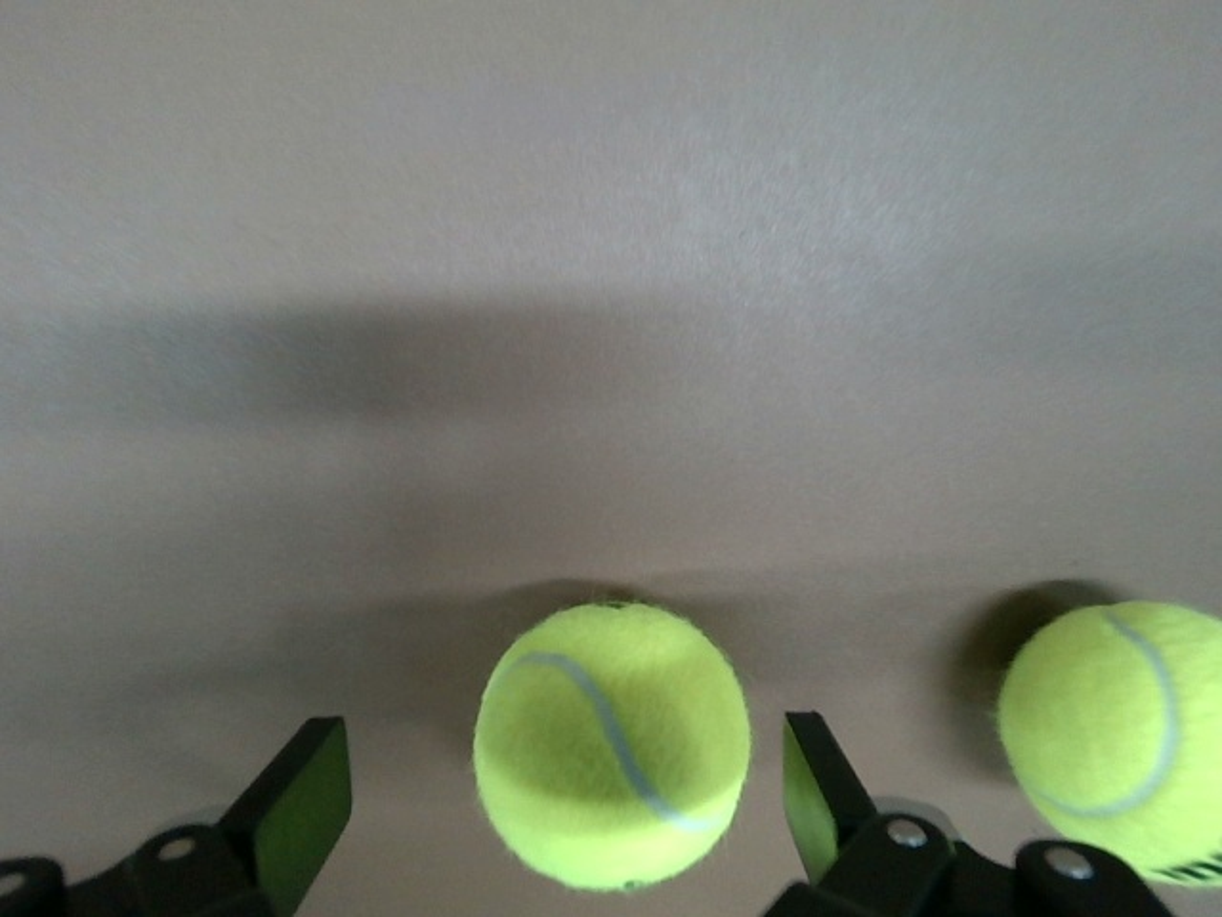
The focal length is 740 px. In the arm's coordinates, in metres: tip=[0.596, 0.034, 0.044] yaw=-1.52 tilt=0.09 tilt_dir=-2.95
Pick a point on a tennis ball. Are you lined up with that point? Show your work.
Tennis ball: at (611, 770)
Where the gripper would land: (567, 730)
Gap right in the picture ≈ 0.009 m
Gap up in the picture ≈ 0.001 m
Picture right, in the arm's axes = (cos(yaw), sin(yaw)) = (cos(-1.52), sin(-1.52)) = (0.051, -0.999)
Picture up, in the arm's axes = (-sin(yaw), cos(yaw)) = (0.999, 0.051)
Move = gap right × picture right + gap up × picture up = 0.009 × (0.051, -0.999) + 0.001 × (0.999, 0.051) = (0.001, -0.009) m
New position = tip + move = (0.596, 0.034) + (0.001, -0.009) = (0.597, 0.025) m
Length of the move = √(0.001² + (-0.009)²) = 0.009 m
Lined up (within 0.02 m)? 0.009 < 0.02, so yes
